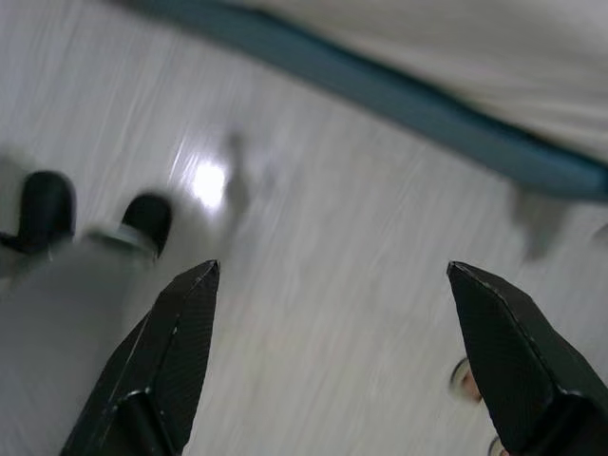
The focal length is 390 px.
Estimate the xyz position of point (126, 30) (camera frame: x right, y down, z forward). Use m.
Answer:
(-0.255, -0.274, 0.548)

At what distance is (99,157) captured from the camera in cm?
57.4

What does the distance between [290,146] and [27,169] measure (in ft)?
1.28

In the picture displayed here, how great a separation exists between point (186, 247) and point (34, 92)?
0.31 meters

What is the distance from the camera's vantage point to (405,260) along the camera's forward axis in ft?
2.29

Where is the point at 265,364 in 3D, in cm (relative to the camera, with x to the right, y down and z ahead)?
(-7.1, 25.7, 69.1)

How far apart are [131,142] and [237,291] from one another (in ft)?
0.96

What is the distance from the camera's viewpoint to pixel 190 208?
615 millimetres

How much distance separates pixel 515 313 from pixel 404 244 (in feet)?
2.05

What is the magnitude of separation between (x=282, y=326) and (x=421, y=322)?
0.26 meters

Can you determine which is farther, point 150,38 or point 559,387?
point 150,38

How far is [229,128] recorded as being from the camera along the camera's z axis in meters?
0.60

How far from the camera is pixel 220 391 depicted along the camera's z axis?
68.7 centimetres

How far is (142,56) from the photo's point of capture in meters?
0.56

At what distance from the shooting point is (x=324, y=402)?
0.73 meters

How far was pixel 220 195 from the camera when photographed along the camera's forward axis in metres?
0.62

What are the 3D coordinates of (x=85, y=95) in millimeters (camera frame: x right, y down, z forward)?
(-318, -184, 555)

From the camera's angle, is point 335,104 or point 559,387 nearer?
point 559,387

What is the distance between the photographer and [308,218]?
653 mm

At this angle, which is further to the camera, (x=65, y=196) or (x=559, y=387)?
(x=65, y=196)
